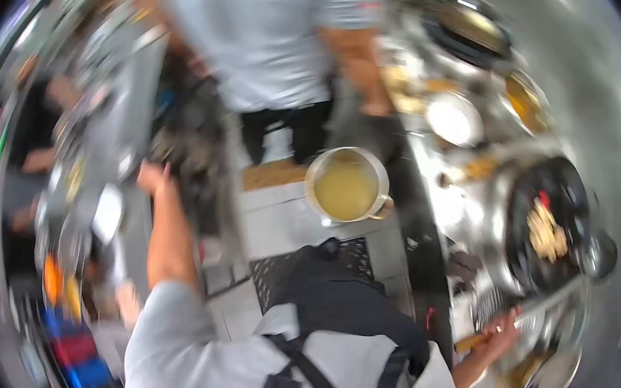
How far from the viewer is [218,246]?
117.4cm

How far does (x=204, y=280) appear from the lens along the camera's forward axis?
0.90 metres

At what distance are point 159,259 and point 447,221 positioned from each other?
71.0cm

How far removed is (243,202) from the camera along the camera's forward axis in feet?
4.60

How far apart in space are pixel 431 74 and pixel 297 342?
3.067ft

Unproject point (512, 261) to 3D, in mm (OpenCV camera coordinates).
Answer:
(599, 192, 475)

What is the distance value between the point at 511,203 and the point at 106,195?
4.244ft

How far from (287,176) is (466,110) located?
1.15 meters

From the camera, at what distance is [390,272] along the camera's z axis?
1.27 m

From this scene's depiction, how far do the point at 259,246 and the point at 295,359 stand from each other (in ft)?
4.17

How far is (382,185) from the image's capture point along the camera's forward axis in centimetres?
78.4

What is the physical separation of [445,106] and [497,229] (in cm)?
39.5

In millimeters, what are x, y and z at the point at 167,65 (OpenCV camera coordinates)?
(-779, -710, 955)

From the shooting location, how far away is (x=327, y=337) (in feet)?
0.78

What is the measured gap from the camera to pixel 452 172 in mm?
592

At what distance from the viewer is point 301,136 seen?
1304 millimetres

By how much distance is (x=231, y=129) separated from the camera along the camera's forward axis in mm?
1385

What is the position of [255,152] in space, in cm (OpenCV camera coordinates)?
(-32.7, -25.2, 136.0)
